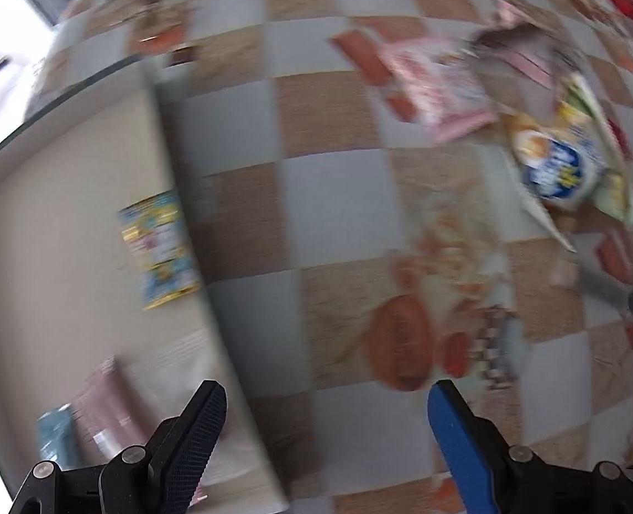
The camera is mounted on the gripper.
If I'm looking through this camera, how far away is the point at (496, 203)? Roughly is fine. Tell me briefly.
The z-distance from the camera to the point at (496, 203) is 0.18 m.
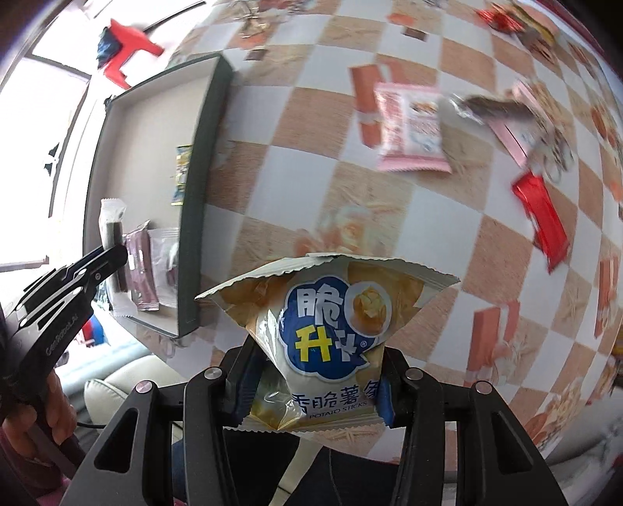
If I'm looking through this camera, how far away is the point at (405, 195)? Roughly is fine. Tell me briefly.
The z-distance from the camera to the point at (405, 195) is 0.15 m.
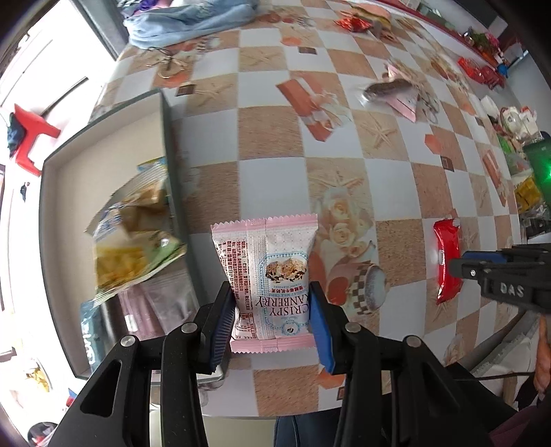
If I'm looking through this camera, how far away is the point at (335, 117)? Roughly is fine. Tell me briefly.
The z-distance from the camera to the point at (335, 117) is 0.19 m.
